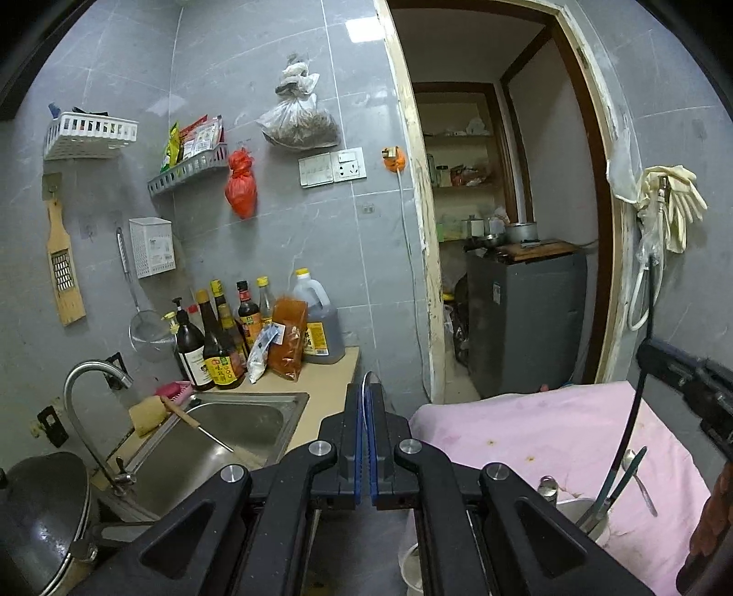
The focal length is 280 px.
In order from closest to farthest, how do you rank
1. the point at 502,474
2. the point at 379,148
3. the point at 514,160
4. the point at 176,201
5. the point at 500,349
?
the point at 502,474, the point at 379,148, the point at 176,201, the point at 500,349, the point at 514,160

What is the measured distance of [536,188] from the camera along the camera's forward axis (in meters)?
1.375

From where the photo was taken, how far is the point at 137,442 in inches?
17.85

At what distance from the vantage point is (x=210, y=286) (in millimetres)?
730

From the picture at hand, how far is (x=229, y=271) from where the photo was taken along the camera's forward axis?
2.505 ft

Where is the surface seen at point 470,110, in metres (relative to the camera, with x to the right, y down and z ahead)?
(0.802, -1.548, 1.551)

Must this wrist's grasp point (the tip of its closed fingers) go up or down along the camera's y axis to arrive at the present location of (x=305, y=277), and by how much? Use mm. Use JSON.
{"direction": "up", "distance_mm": 138}

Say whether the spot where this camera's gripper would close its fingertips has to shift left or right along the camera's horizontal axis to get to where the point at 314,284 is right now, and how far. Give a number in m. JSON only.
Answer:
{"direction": "left", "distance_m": 0.119}

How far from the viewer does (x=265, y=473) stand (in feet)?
0.235

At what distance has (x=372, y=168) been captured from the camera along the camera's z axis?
2.081ft

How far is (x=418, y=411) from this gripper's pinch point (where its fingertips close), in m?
0.467

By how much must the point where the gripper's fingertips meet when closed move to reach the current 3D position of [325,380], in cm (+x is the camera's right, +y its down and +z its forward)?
(-8.5, 11.1, 52.2)

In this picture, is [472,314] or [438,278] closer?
[438,278]

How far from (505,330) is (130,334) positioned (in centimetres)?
133.9

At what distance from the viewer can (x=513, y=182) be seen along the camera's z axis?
5.137ft

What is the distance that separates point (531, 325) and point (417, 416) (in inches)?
33.36

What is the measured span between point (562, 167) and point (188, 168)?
1592 mm

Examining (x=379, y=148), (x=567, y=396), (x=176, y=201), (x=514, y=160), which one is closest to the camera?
(x=567, y=396)

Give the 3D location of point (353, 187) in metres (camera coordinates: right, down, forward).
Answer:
(-0.022, -0.333, 0.656)

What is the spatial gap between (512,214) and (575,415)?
1.678 metres

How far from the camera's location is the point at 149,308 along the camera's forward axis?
60.8 cm

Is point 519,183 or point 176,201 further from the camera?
point 519,183

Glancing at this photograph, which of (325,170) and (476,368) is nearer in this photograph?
(325,170)

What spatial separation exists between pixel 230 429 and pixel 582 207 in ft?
5.289

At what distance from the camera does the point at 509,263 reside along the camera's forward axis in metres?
1.025

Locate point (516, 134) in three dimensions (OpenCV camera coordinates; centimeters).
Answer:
(102.4, -122.5, 135.9)

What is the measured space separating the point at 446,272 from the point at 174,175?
5.856 ft
